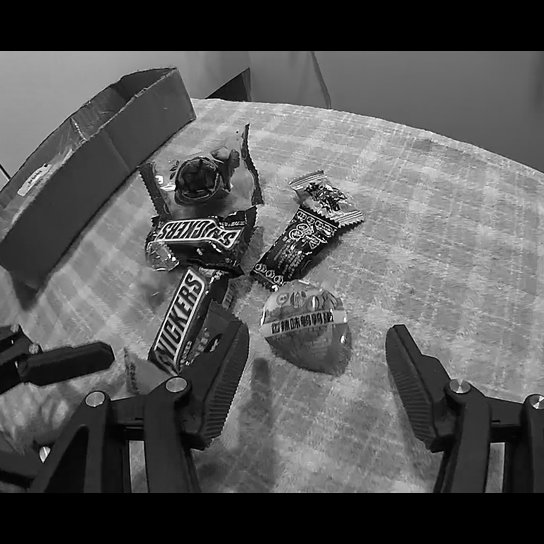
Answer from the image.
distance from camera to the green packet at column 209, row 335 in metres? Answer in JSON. {"result_m": 0.136}
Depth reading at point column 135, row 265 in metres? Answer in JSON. {"result_m": 0.193}
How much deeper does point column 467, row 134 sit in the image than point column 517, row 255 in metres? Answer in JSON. {"result_m": 0.343}
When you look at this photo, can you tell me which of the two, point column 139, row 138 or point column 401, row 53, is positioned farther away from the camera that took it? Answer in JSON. {"result": "point column 401, row 53"}
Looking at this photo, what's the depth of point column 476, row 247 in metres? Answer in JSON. {"result_m": 0.139}
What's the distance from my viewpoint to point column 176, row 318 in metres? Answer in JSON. {"result_m": 0.141}
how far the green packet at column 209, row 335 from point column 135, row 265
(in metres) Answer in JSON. {"result_m": 0.095}
